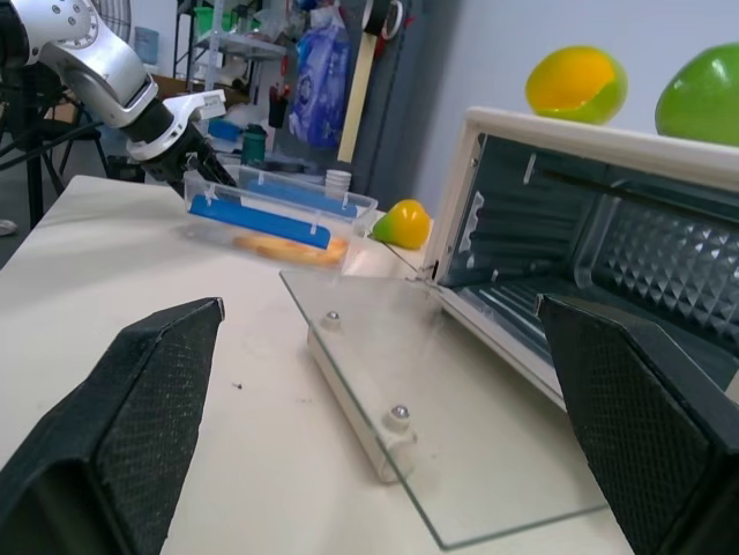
From the lens, the surface at (670, 500) is about 2.4 inches away.
Relative to the camera, the surface at (204, 213) sits at a depth of 18.0 inches.
Between the surface at (535, 431) and the surface at (670, 500), the distance is 10.0 inches.
Checking the surface at (359, 404) against the surface at (285, 213), the farther from the camera turns out to be the surface at (285, 213).
The z-distance from the camera to the surface at (470, 258) is 17.0 inches.
Relative to the camera, the surface at (189, 97) sits at a depth of 19.6 inches.
